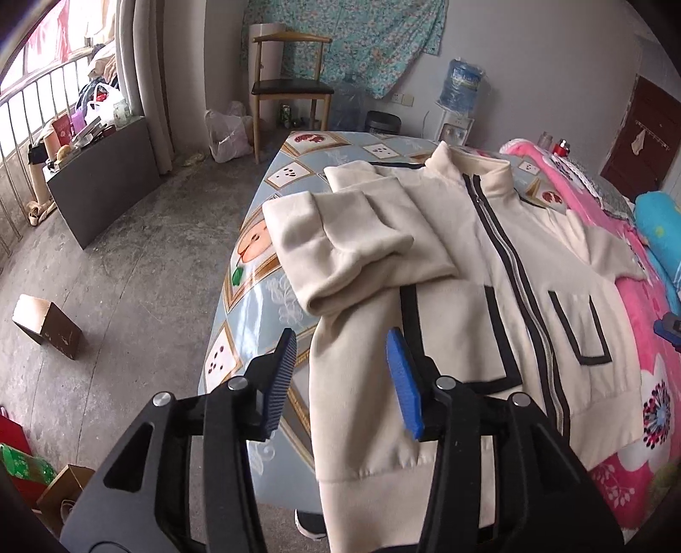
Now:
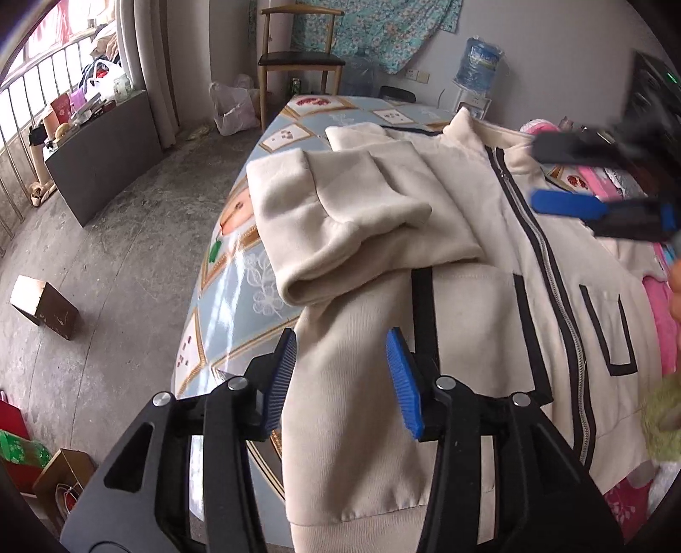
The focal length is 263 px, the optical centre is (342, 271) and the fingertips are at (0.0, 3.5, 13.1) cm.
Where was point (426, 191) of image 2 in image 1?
[410, 223]
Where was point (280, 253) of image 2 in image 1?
[300, 277]
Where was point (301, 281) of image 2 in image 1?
[319, 298]
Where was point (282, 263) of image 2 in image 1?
[302, 285]
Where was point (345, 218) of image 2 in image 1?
[348, 249]
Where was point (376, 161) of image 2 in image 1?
[368, 199]
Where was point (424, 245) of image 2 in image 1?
[409, 267]
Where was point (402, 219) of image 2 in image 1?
[391, 249]
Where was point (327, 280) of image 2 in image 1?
[338, 296]
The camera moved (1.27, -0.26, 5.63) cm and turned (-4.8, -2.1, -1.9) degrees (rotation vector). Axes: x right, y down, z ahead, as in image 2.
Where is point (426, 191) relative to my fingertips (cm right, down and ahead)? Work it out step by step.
Same point in image 1: (410, 223)
Lens distortion: too large to triangulate
Estimated depth ≈ 22.9 cm
Right of the camera ≈ 7.8 cm
Down from the camera ≈ -7.4 cm
From the fingertips = (right, down, depth) − fingertips = (7.8, -7.4, 22.9) − (0.0, 3.5, 13.1) = (7.8, -10.9, 9.8) cm
Between the fingers? no
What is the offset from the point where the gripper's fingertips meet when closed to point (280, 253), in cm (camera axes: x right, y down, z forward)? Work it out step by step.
Same point in image 1: (300, 277)
Lens distortion: small
Without the rotation = (300, 277) rotated by (4.8, 2.1, 1.9) degrees = (310, 254)
Disparity in x = 310 − 280 = 30 px
Pixels from centre = 310 − 342 = -32 px
Depth = (focal length × move right − pixels from centre × move ahead) / disparity = (263 × 1.27 − (-32) × 5.63) / 30 = (334.01 − (-180.16)) / 30 = 514.17 / 30 = 17.1 cm
Right of the camera = (x − centre x) × depth / focal length = (280 − 342) × 17.1 / 263 = -4.0 cm
Down from the camera = (y − centre y) × depth / focal length = (253 − 271) × 17.1 / 263 = -1.2 cm
From the fingertips = (right, down, depth) − fingertips = (-4.0, -1.2, 17.1) − (0.0, 3.5, 13.1) = (-4.0, -4.7, 4.0) cm
Between the fingers? no
